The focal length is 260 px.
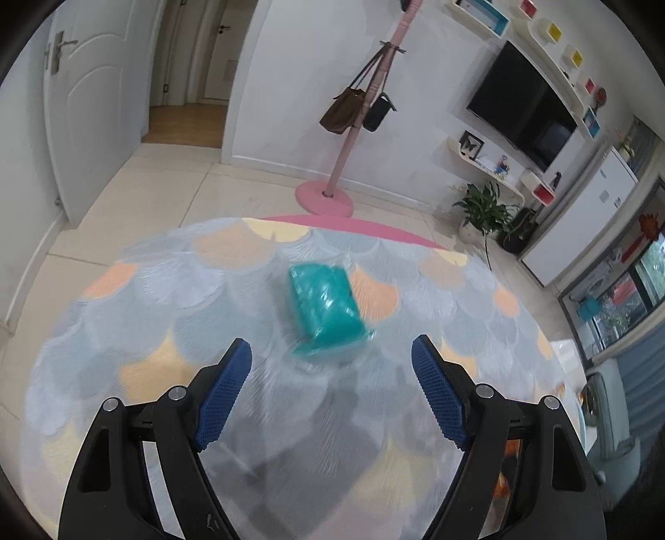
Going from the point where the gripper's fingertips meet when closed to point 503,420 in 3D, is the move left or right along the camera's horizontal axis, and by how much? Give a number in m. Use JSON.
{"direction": "right", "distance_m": 0.052}

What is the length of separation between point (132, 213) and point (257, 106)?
0.906 meters

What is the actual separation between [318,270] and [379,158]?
161.8 cm

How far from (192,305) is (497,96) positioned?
1870 millimetres

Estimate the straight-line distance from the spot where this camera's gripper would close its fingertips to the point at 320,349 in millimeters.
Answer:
15

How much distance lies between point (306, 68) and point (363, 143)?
604 mm

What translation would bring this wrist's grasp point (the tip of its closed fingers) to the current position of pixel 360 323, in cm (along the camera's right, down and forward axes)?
(1.7, -0.6, 2.0)

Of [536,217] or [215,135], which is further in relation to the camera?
[536,217]

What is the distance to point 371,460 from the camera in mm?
120

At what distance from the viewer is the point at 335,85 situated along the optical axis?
1.130 metres

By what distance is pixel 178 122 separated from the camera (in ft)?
5.515

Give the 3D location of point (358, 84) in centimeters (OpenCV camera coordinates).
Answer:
(12.9, -97.0, 103.3)

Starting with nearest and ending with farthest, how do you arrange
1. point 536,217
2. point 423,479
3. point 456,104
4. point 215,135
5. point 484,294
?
point 423,479 < point 484,294 < point 456,104 < point 215,135 < point 536,217

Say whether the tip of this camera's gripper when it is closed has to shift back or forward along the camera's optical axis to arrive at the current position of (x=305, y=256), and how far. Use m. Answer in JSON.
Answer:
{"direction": "forward", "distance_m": 0.064}

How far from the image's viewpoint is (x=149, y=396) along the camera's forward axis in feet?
0.329

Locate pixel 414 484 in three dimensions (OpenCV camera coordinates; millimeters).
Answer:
(51, 132, 115)

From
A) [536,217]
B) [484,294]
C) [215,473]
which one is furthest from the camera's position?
[536,217]

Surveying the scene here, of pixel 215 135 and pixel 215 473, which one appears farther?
pixel 215 135

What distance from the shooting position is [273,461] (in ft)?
0.347

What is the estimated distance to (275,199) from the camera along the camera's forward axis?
139.1cm

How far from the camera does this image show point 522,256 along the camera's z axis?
7.017 ft

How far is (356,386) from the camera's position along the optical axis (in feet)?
0.482

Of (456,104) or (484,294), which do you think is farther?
(456,104)

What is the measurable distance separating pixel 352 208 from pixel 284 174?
50.2 centimetres

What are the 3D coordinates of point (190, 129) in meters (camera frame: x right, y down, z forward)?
(-1.181, -1.215, 1.637)

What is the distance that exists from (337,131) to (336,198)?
496 millimetres

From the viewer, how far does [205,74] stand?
1860 millimetres
